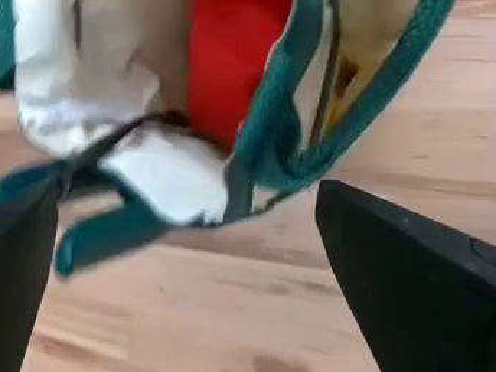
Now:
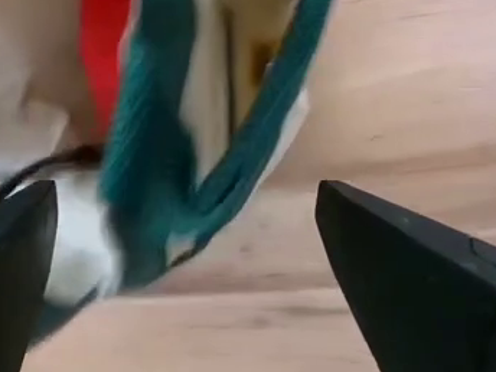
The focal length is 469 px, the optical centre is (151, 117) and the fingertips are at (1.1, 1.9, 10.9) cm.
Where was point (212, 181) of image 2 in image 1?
[305, 157]
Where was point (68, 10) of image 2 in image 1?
out of view
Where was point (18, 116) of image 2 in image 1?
[122, 74]
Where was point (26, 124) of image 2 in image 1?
[126, 83]
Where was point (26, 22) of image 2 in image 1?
out of view
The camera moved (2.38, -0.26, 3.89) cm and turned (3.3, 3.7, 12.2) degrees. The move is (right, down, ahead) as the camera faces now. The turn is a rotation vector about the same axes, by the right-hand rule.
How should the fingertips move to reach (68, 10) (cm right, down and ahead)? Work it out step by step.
In image 1: out of view, so can't triangulate
Depth: about 21.6 cm
Right of the camera = (x - centre x) * depth / focal length = (68 - 151) * 21.6 / 469 = -3.8 cm
Down from the camera = (y - centre y) * depth / focal length = (10 - 117) * 21.6 / 469 = -4.9 cm
Offset = (right, down, depth) - fingertips = (-3.8, -4.9, 21.6) - (1.1, 1.9, 10.9) = (-4.9, -6.8, 10.7) cm
Between the fingers? no
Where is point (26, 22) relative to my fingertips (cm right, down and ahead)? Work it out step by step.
In image 1: out of view, so can't triangulate
Depth: about 19.6 cm
Right of the camera = (x - centre x) * depth / focal length = (26 - 151) * 19.6 / 469 = -5.2 cm
Down from the camera = (y - centre y) * depth / focal length = (22 - 117) * 19.6 / 469 = -4.0 cm
Offset = (right, down, depth) - fingertips = (-5.2, -4.0, 19.6) - (1.1, 1.9, 10.9) = (-6.3, -5.9, 8.7) cm
Between the fingers? no
